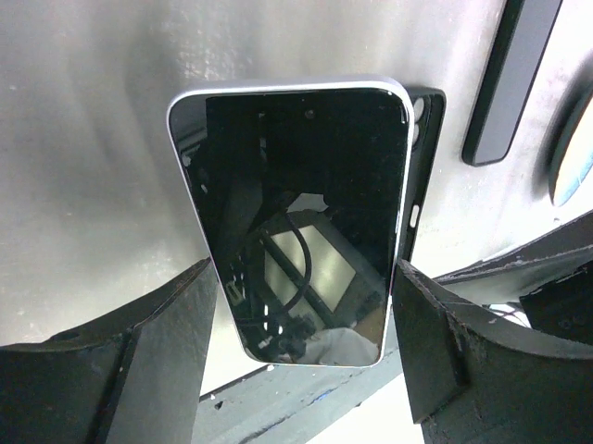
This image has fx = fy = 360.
In this picture, how far from the camera is the phone at column 306, row 213?
a: 12.3 cm b: 7.5 cm c: 2.8 cm d: 4.6 cm
-> a
Estimate the camera's range to point column 60, row 20.
a: 5.2 cm b: 3.6 cm c: 10.7 cm d: 7.4 cm
-> c
When you look at this photo, can you tell me which of the two, point column 220, row 56 or point column 526, row 27, is positioned farther away from the camera that took it?
a: point column 220, row 56 b: point column 526, row 27
-> b
Please compare point column 508, row 420 and point column 69, row 300 and say which is nearer to the camera.
a: point column 69, row 300 b: point column 508, row 420
-> b
